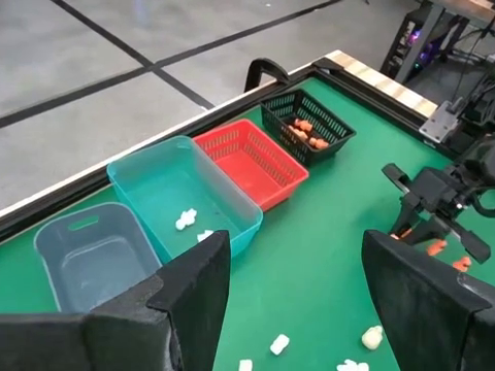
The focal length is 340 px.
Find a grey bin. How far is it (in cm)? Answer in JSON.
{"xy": [94, 248], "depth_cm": 41.5}
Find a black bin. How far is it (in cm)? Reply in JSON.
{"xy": [294, 104], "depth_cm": 67.1}
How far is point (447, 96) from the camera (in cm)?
248.7
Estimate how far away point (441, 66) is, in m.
2.801
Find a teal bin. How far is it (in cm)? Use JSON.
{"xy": [167, 179], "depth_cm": 50.7}
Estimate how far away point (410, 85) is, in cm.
249.9
